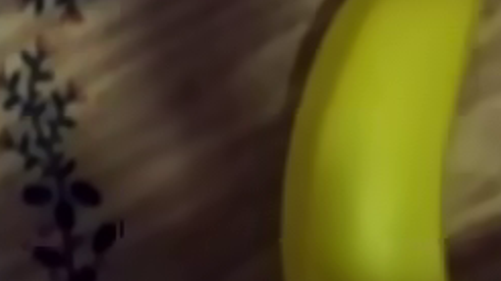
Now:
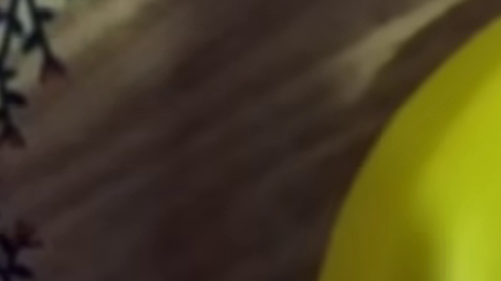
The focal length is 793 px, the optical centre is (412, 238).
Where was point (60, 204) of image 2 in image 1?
[101, 68]
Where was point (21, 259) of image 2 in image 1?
[63, 113]
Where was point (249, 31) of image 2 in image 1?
out of view
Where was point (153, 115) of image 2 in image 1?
out of view
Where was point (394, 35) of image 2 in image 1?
out of view
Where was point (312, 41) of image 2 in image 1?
out of view
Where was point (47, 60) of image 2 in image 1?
out of view
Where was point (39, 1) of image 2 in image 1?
out of view
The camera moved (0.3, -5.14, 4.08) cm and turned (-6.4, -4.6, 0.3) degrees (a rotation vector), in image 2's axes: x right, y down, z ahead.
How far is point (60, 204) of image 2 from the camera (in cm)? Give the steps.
In image 1: (101, 68)
Lens distortion: too large to triangulate
Estimated depth ≈ 12.7 cm
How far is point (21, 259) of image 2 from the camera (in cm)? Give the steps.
In image 1: (63, 113)
Lens distortion: too large to triangulate
Estimated depth ≈ 13.0 cm
